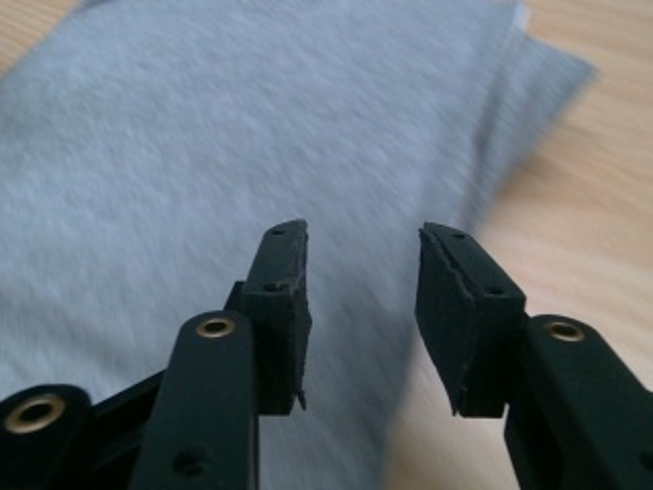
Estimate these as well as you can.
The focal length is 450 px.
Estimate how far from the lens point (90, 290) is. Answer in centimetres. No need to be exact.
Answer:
16 centimetres
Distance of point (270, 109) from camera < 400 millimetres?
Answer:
yep
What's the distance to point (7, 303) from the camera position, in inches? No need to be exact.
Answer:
6 inches
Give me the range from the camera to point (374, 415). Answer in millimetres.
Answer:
123 millimetres
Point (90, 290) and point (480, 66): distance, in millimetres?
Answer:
186 millimetres
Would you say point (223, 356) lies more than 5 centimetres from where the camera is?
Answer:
yep
